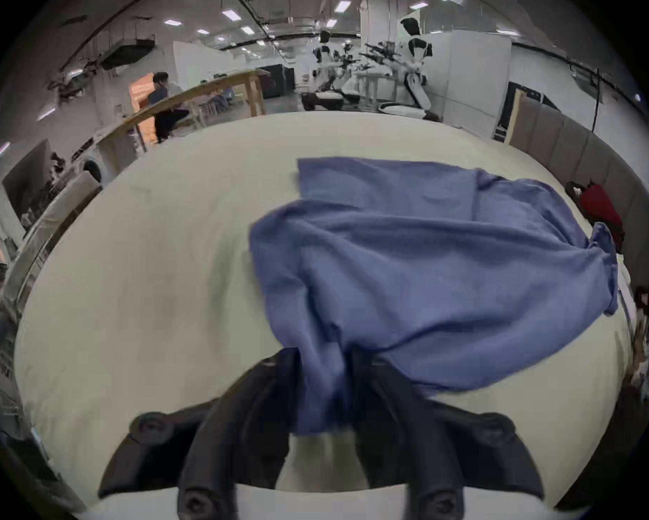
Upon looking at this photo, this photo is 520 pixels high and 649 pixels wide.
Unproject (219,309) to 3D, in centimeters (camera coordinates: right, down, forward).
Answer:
(-8.3, 3.9, 14.2)

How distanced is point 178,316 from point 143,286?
72 millimetres

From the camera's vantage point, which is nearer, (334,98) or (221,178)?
(221,178)

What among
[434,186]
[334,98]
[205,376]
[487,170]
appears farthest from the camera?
[334,98]

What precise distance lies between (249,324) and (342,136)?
1.506ft

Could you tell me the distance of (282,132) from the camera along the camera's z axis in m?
0.47

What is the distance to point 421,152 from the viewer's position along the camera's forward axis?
0.37m

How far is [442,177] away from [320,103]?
3396 mm

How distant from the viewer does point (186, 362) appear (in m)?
0.11

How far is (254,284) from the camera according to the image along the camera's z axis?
0.533 ft

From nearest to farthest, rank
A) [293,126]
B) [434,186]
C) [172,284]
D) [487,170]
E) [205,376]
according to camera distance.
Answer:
[205,376] → [172,284] → [434,186] → [487,170] → [293,126]

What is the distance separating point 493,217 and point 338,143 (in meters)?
0.33

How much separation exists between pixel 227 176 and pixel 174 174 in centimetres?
19.1

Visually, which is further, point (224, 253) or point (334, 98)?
point (334, 98)

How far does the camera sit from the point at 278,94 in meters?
5.47

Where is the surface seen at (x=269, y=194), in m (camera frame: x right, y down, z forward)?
(-0.071, -0.085, 0.247)

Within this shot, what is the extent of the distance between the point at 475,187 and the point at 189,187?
1.676 ft

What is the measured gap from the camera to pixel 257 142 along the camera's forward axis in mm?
424

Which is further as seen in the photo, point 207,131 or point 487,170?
point 207,131

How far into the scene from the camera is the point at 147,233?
0.21m

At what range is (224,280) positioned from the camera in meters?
0.16

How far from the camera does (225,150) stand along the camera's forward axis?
0.41 m

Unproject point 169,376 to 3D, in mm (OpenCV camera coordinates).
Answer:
(-115, 86, 102)
